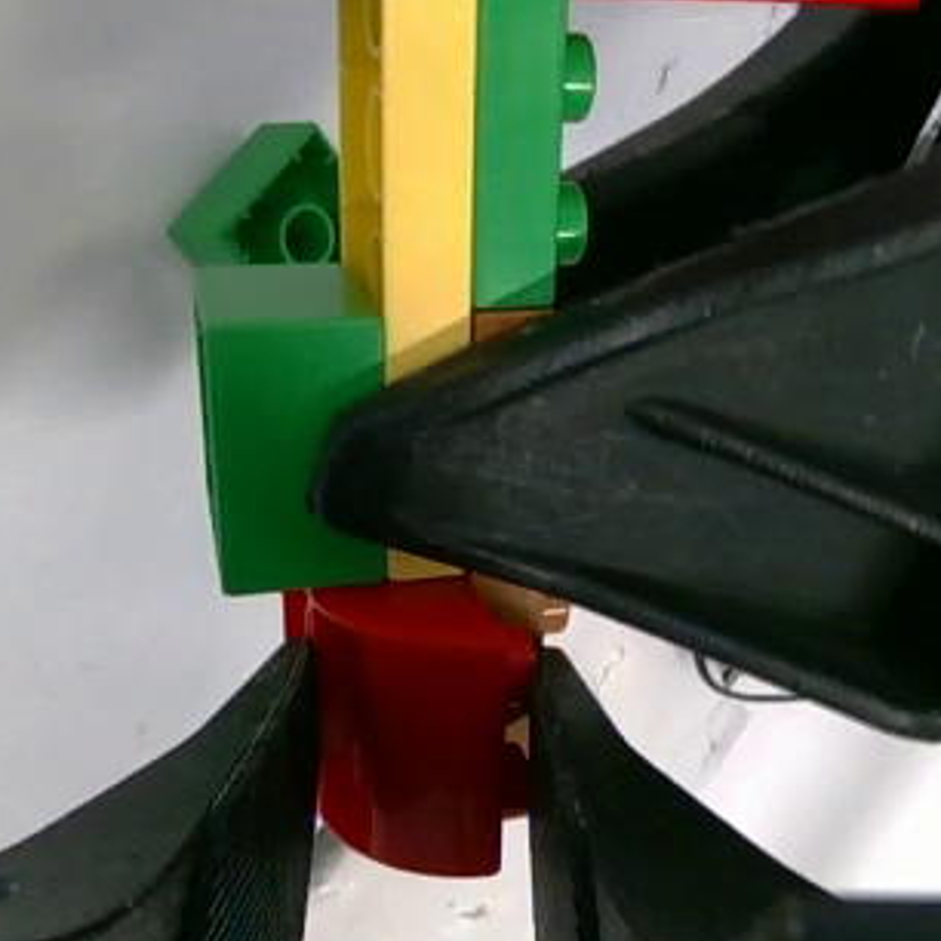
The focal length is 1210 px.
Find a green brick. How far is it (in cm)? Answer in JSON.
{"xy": [287, 336], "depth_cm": 12.6}
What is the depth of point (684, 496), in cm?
13.3
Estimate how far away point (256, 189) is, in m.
0.227
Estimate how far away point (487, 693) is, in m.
0.136
